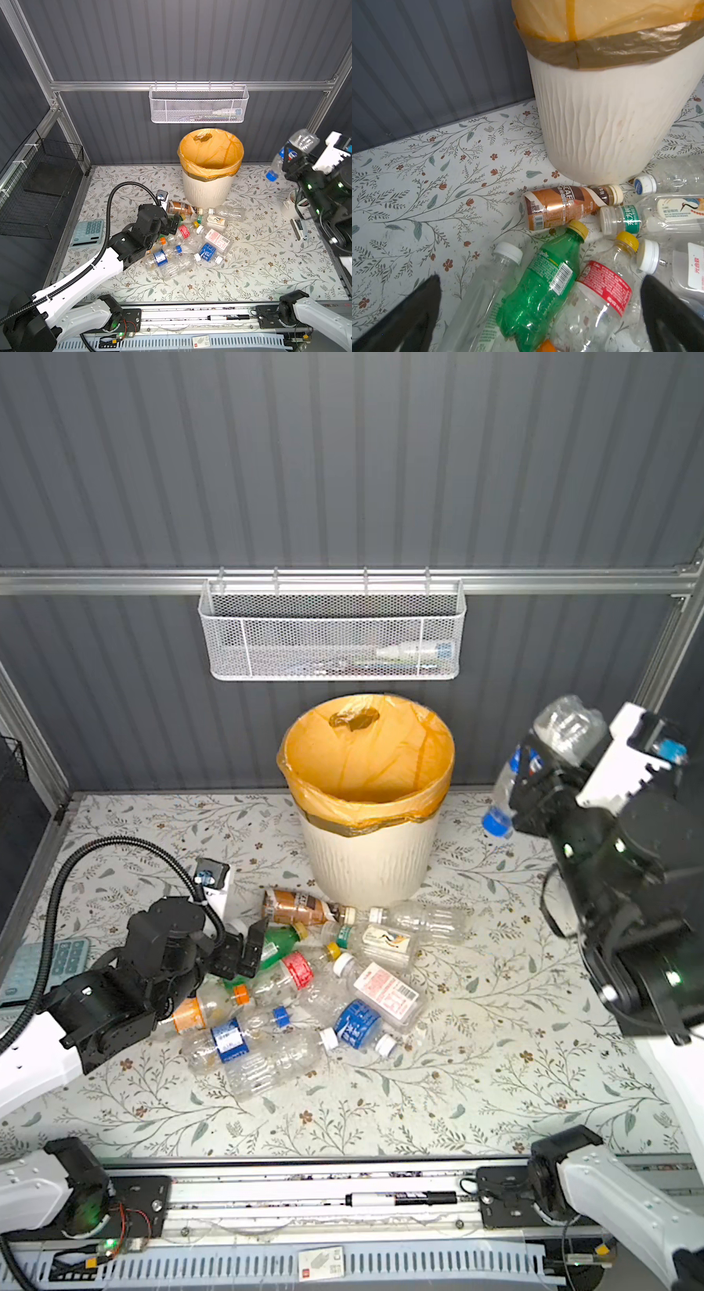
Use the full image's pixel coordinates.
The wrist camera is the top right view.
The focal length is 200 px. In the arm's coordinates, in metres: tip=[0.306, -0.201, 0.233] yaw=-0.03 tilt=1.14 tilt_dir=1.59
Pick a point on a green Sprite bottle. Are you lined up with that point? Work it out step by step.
Green Sprite bottle: at (541, 293)
Going straight down, the gripper lands at: (553, 322)
Gap right in the picture: about -0.013 m
Gap up in the picture: about 0.025 m
Picture right, in the arm's axes = (cos(yaw), sin(yaw)) = (cos(-0.03), sin(-0.03)) = (1.000, -0.030)
Picture up, in the arm's axes = (-sin(yaw), cos(yaw)) = (0.030, 1.000)
Move = gap right * picture right + gap up * picture up = -0.013 * (1.000, -0.030) + 0.025 * (0.030, 1.000) = (-0.012, 0.025) m
New position = tip + move = (0.306, -0.201) + (-0.012, 0.025) = (0.294, -0.176) m
Length of the move = sqrt((-0.012)^2 + 0.025^2) = 0.028 m
Lined up (within 0.02 m)? 0.028 >= 0.02, so no
